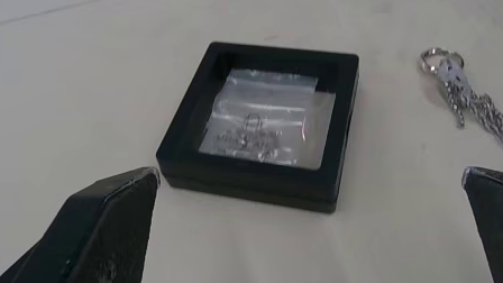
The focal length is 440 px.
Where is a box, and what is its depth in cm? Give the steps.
Position in the image: (186, 167)
Edges: (179, 106), (348, 135)
Span in pixels = sqrt((348 - 179)**2 + (135 - 106)**2) = 171 px
True span ~ 6.9 cm
Depth = focal length * true span / span in pixels = 440 * 6.9 / 171 = 17.8 cm
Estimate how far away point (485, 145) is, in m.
0.179
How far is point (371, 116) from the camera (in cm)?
19.4
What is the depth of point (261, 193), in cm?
16.6
